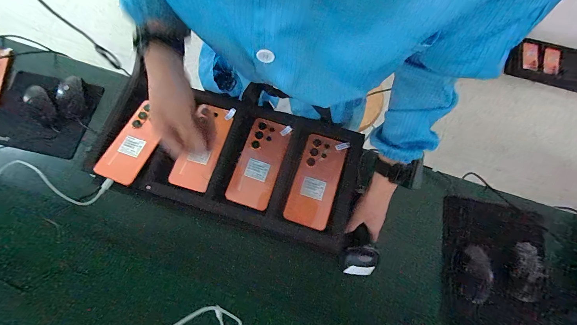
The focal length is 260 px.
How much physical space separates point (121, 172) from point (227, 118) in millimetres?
214

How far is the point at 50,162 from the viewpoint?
56.2cm

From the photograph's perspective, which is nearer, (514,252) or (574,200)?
(514,252)

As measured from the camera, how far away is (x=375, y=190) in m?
0.471

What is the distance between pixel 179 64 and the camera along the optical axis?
353 millimetres

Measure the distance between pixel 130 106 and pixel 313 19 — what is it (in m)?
0.668

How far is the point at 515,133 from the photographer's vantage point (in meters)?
1.529

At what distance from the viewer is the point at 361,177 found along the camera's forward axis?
48.8 cm

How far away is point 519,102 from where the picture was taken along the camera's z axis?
1.511m

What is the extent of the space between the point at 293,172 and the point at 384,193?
0.542ft

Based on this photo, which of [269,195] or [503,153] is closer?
[269,195]

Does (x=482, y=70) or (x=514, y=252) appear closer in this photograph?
(x=482, y=70)

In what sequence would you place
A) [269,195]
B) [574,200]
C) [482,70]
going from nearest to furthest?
1. [482,70]
2. [269,195]
3. [574,200]

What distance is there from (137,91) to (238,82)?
1.396 ft

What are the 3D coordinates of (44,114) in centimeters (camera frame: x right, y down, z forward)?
(-57.4, -11.2, 60.6)

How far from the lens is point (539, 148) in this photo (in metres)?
1.498

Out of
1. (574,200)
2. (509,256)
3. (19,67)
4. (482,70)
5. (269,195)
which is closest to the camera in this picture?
(482,70)

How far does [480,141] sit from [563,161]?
0.374m

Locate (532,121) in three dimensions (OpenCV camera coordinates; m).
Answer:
(1.355, -0.229, 1.499)

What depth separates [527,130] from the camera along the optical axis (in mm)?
1509

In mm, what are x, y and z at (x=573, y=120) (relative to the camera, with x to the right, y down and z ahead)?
(1511, -224, 1438)

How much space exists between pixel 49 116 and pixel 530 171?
82.67 inches

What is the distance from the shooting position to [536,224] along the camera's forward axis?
541 mm
